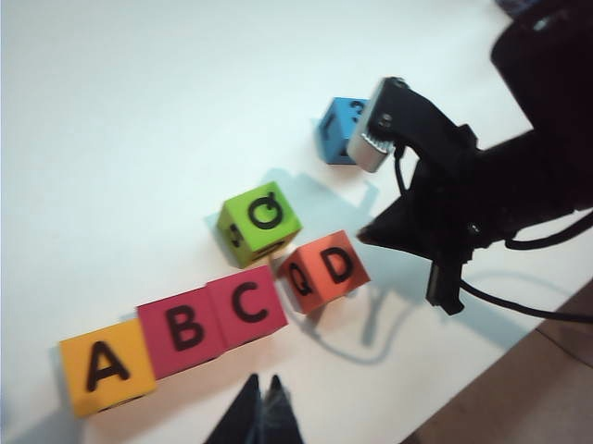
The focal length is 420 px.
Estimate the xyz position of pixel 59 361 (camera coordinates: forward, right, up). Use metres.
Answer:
(0.311, -0.180, -0.102)

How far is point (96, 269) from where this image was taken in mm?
343

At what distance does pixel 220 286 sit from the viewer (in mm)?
319

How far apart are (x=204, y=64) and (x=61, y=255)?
0.807ft

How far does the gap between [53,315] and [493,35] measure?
2.291ft

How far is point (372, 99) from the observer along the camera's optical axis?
27.3 centimetres

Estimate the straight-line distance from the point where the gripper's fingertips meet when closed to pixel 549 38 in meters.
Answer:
0.196

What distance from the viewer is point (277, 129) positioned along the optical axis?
0.456 meters

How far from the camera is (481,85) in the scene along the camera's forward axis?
60.3cm

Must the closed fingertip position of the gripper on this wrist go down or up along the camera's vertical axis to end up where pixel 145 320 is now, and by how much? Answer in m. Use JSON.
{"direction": "down", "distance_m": 0.030}

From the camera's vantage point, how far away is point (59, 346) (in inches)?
10.71

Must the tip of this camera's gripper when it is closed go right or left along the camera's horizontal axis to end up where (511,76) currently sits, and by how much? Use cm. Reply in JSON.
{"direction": "right", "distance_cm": 11.2}

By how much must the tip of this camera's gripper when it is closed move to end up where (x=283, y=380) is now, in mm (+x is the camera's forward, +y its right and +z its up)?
(262, -9, -96)

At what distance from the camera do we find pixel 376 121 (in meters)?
0.252

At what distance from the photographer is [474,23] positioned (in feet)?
2.161

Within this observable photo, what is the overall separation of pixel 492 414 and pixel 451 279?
123.5 cm

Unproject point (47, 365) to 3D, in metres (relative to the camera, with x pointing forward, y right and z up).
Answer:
(0.307, -0.187, -0.104)

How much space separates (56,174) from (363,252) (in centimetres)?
29.1

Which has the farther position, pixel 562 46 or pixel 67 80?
pixel 67 80

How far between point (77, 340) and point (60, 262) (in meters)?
0.089

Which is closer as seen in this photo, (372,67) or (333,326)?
(333,326)

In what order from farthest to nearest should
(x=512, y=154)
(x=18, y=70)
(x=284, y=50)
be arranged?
(x=284, y=50), (x=18, y=70), (x=512, y=154)

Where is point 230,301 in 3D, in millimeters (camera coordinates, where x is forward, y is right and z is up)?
(317, -56, -59)

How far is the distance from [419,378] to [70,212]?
1.127ft

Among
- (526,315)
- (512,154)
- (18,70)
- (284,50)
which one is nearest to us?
(512,154)

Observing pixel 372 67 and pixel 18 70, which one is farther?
pixel 372 67

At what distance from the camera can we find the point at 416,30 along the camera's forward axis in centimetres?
60.3
